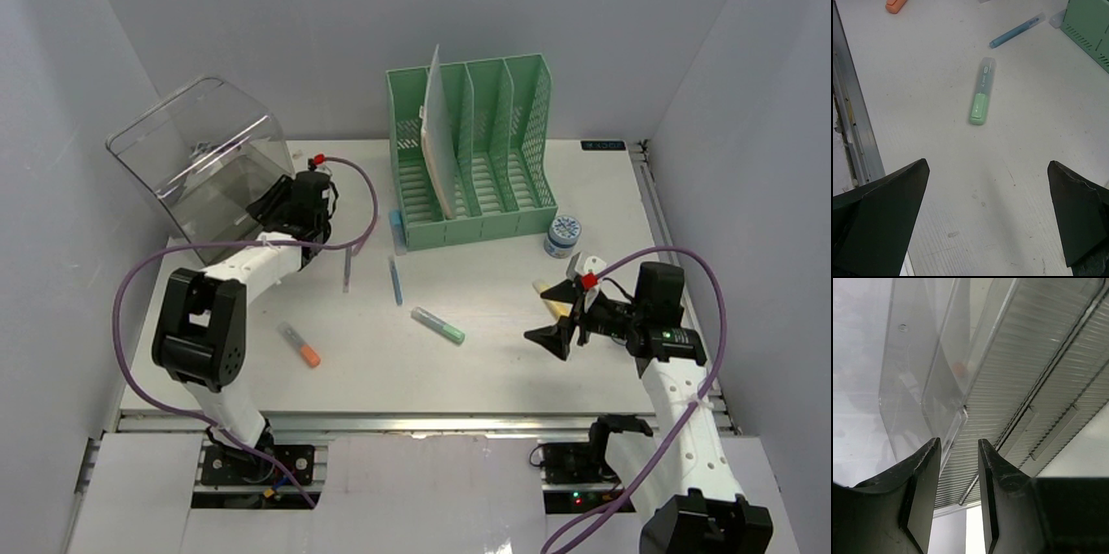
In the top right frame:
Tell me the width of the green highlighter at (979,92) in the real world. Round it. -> It's about 2 centimeters across.
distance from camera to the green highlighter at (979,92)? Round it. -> Somewhere near 34 centimeters.
